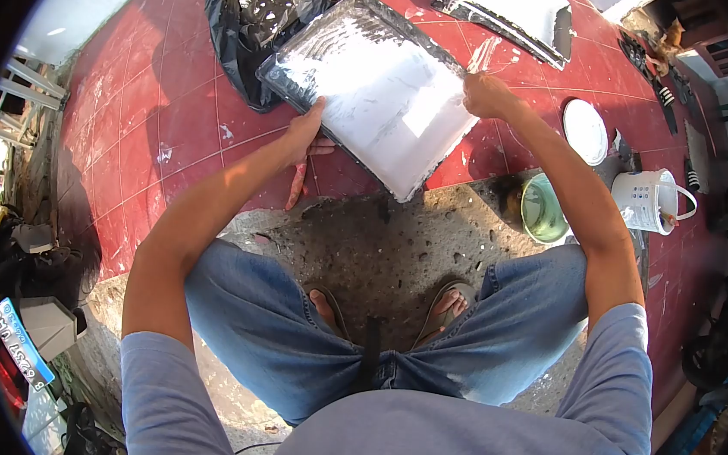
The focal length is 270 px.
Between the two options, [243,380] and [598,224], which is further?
[243,380]

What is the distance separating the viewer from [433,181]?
510 mm

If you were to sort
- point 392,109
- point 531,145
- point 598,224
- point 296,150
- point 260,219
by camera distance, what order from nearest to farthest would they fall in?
1. point 598,224
2. point 531,145
3. point 296,150
4. point 392,109
5. point 260,219

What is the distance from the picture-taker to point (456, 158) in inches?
19.77

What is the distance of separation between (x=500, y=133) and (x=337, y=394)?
0.581 metres

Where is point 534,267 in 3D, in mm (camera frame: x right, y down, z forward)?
(189, 44, 249)

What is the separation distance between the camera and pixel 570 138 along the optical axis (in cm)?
48.2

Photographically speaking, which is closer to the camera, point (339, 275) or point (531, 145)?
point (531, 145)

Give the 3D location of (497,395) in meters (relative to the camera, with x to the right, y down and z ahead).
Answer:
(0.169, 0.217, 0.260)

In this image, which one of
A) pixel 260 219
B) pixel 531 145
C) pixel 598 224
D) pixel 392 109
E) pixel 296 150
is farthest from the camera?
pixel 260 219

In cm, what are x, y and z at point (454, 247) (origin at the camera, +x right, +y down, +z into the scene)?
(19.9, 4.4, 55.9)

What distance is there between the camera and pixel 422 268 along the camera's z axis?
1.859 feet

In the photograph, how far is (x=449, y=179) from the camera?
50.9cm

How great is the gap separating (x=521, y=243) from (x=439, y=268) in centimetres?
21.7

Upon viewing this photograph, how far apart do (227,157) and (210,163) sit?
46 mm

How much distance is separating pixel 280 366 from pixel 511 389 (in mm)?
292

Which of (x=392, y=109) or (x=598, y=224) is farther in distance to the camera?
(x=392, y=109)

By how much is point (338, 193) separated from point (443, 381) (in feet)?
1.252

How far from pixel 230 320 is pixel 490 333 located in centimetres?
29.3

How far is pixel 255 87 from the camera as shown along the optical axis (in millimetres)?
427

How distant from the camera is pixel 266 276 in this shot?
286mm

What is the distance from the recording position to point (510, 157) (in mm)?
497

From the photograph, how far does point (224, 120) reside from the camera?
1.659 ft
